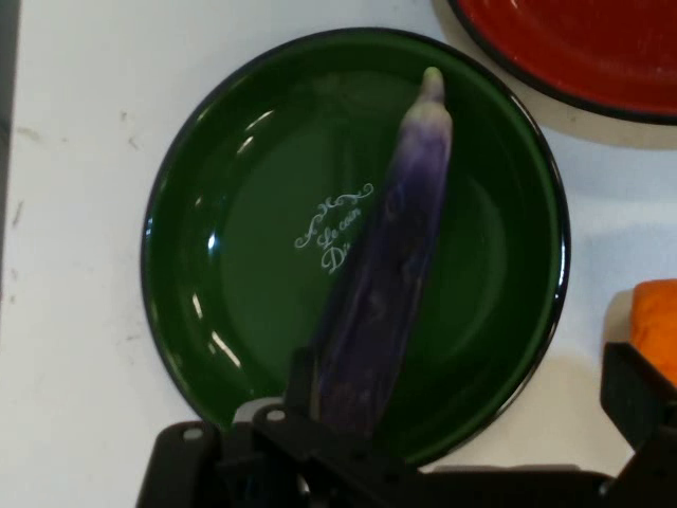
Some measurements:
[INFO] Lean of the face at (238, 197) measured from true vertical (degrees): 81°
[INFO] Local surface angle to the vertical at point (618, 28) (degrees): 86°
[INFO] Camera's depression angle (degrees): 69°
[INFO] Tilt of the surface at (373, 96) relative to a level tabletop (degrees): 24°
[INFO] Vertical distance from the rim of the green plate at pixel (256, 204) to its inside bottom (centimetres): 2.9 cm
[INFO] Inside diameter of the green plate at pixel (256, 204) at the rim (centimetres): 21.0 cm
